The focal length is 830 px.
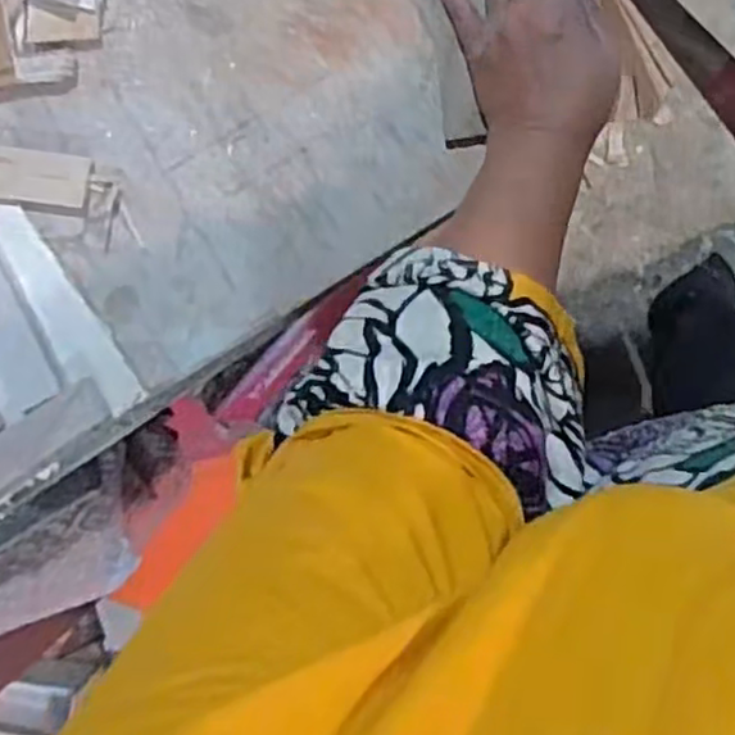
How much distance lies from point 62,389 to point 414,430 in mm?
315

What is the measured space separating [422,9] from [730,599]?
1.279 feet

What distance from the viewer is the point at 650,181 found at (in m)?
1.129

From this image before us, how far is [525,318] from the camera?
37.4 cm

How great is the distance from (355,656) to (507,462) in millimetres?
129

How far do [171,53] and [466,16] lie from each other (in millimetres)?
190

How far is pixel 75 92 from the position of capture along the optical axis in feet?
1.778

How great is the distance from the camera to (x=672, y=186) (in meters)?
1.121

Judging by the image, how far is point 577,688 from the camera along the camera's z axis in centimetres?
21.4

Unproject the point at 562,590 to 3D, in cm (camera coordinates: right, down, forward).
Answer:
(5.6, 5.9, 24.2)

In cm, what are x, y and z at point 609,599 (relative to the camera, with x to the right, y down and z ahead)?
(6.8, 6.1, 23.8)

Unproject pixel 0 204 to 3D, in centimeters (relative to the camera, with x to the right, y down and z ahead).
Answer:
(-22.1, -10.7, 55.8)

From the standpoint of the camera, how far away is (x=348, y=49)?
0.507 meters

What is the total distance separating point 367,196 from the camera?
1.710ft

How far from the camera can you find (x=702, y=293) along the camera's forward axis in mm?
1043

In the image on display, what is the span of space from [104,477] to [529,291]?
1.341 feet

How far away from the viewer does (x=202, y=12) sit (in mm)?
518
